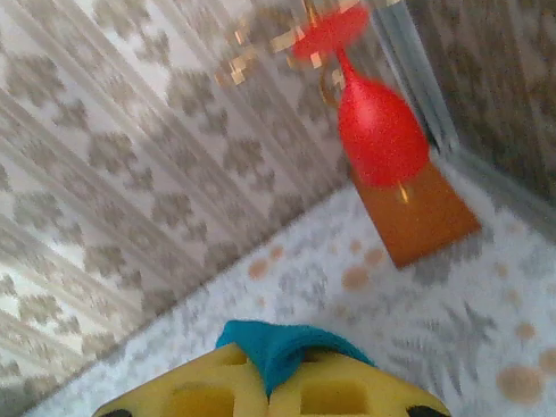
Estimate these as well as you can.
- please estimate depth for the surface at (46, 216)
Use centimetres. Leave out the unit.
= 63.7
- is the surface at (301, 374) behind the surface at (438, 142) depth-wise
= no
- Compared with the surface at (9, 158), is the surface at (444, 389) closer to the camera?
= yes
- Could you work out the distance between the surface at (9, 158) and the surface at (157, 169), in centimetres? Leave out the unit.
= 19.6
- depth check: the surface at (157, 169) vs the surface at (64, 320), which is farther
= surface at (64, 320)
